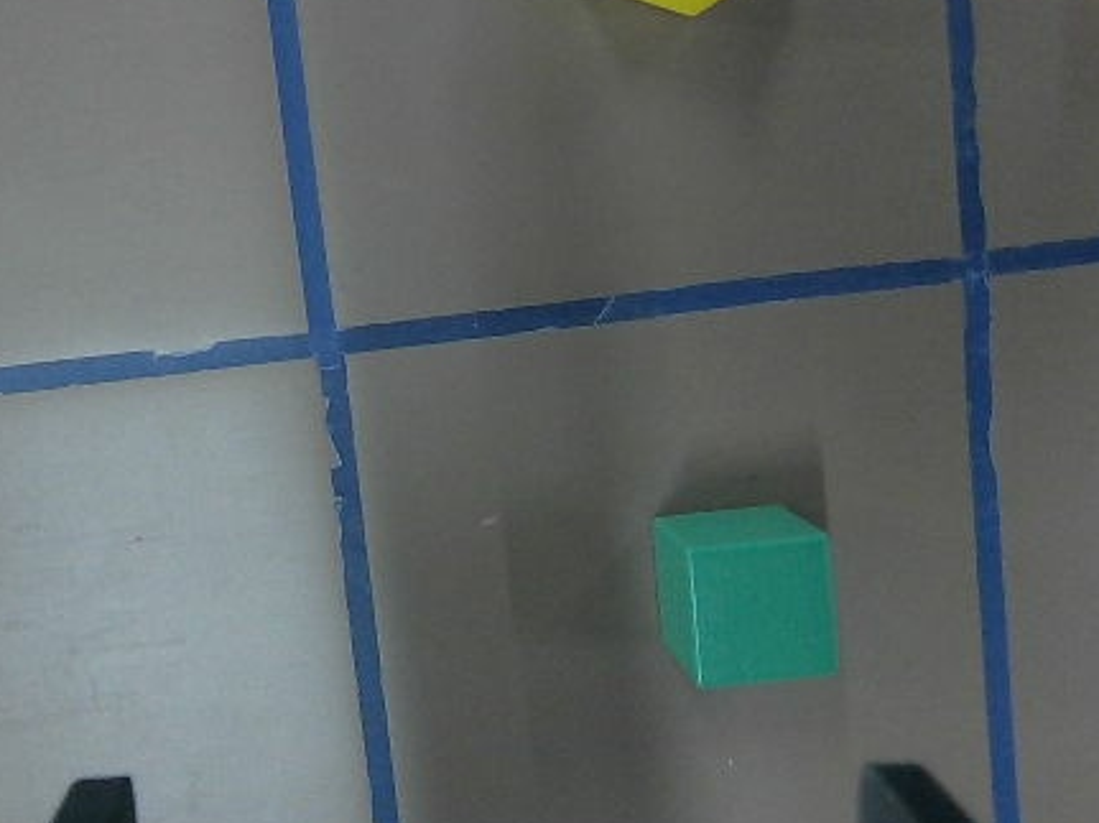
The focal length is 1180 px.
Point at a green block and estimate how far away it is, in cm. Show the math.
Location: (743, 574)
Edge pixels: (659, 605), (831, 588)
Apparent size = √((831 - 659)² + (605 - 588)²) = 173 px
Actual size ≈ 6.1 cm
Depth = focal length · actual size / apparent size = 1180 · 6.1 / 173 = 41.6 cm
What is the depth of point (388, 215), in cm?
42.9
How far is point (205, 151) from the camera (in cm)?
42.5
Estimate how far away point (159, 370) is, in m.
0.432
